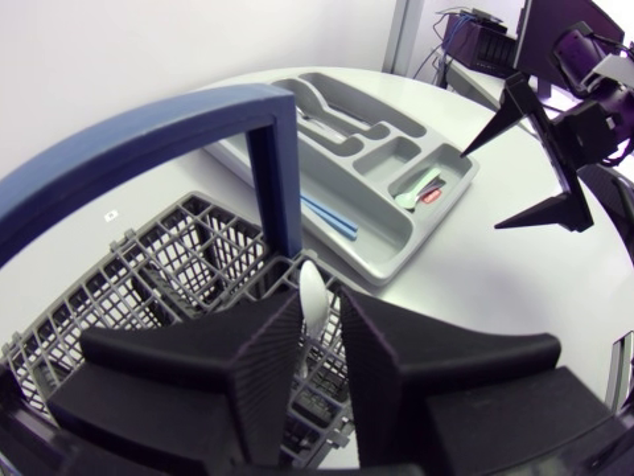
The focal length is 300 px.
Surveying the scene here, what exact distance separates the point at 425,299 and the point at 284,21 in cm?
72.6

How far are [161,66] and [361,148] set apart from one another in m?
0.452

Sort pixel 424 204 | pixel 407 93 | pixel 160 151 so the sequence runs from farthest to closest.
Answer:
pixel 407 93 > pixel 424 204 > pixel 160 151

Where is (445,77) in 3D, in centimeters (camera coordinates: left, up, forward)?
(-57.5, 70.9, 110.8)

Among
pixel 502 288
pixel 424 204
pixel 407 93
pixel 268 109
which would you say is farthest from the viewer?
pixel 407 93

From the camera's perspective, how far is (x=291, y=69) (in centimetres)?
66.2

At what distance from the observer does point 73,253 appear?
10.50 inches

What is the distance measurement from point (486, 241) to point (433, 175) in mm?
125

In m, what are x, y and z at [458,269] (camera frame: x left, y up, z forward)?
(-0.157, -0.037, 0.306)

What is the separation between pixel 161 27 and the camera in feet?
1.366

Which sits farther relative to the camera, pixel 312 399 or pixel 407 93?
pixel 407 93

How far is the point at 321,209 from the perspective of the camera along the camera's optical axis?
1.116ft

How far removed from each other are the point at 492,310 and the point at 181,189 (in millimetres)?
390

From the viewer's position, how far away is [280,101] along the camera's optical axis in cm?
8.2

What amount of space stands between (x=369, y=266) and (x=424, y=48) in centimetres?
131.5

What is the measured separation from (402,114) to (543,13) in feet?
2.818

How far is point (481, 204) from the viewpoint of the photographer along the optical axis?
0.384 metres

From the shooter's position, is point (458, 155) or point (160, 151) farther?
point (458, 155)

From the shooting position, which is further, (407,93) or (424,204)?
(407,93)

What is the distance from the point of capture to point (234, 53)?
1.928 ft

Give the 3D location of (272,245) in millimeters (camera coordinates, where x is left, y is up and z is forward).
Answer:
(22, -4, 148)

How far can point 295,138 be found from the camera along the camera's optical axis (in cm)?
9.9

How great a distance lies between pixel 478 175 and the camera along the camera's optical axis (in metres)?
0.435
